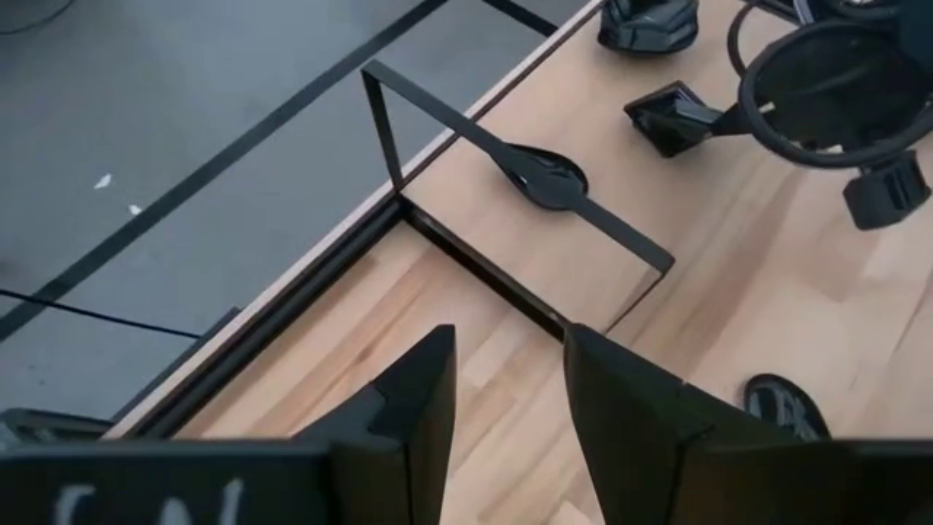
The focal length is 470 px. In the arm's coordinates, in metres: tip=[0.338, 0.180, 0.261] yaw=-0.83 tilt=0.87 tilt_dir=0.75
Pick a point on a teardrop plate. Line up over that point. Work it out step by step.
Teardrop plate: pixel (543, 174)
Going straight down, the gripper lands at: (493, 477)
Offset right in the image ~ 0.024 m
Offset up in the image ~ 0.119 m
Image right, in the arm's axes = (cos(yaw), sin(yaw)) = (cos(-0.83), sin(-0.83)) = (0.675, -0.738)
Image up, in the arm's axes = (-sin(yaw), cos(yaw)) = (0.738, 0.675)
Move = offset right * image right + offset up * image up = 0.024 * (0.675, -0.738) + 0.119 * (0.738, 0.675) = (0.104, 0.063) m
New position = tip + move = (0.338, 0.180) + (0.104, 0.063) = (0.442, 0.243) m
Distance to move = sqrt(0.104**2 + 0.063**2) = 0.122 m
Lined up before the move (within 0.02 m)? 0.122 >= 0.02, so no
